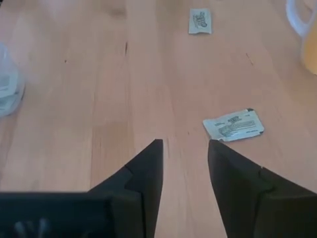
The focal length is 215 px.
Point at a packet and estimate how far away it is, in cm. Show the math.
Pixel: (234, 126)
Opposite edges: (207, 133), (260, 120)
Size in pixels = sqrt((260 - 207)^2 + (133 - 120)^2) = 55 px
Physical size: about 6.0 cm
Distance = focal length * physical size / size in pixels = 215 * 6.0 / 55 = 23.5 cm
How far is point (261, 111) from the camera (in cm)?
23.9
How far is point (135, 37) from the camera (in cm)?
32.0
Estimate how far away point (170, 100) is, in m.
0.254
